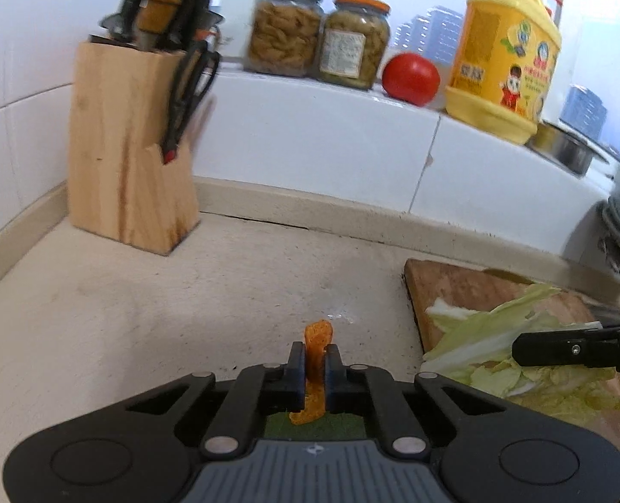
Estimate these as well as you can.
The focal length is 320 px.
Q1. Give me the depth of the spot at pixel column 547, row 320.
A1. I'd say 14.3 centimetres.

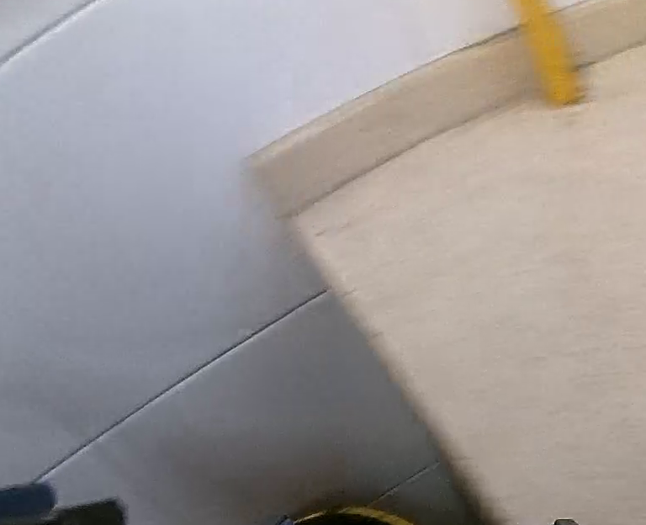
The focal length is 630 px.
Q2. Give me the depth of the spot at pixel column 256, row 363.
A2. I'd say 44.6 centimetres.

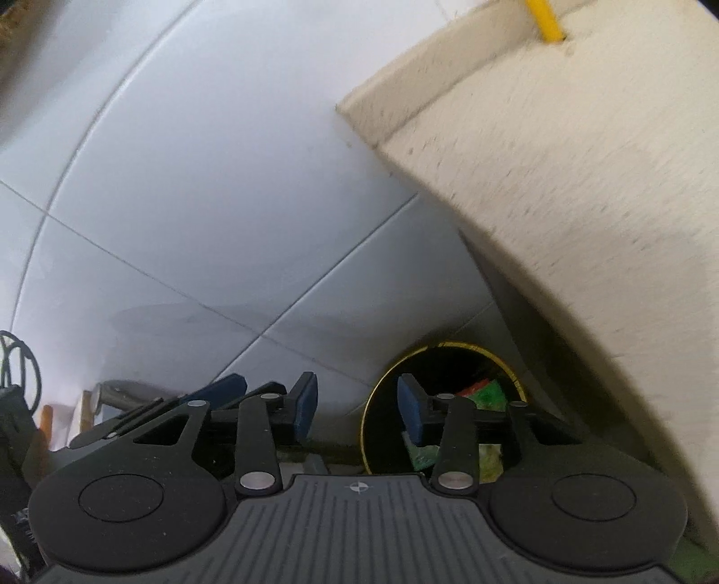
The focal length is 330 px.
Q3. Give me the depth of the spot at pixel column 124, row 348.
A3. I'd say 27.5 centimetres.

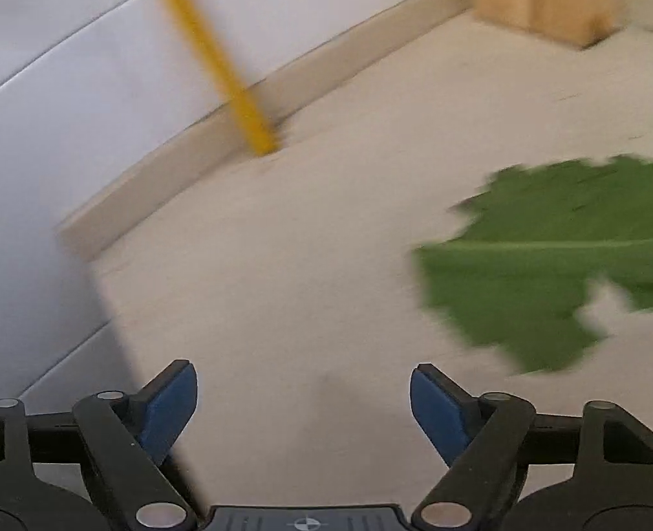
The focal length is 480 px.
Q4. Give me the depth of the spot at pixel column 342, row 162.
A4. I'd say 35.6 centimetres.

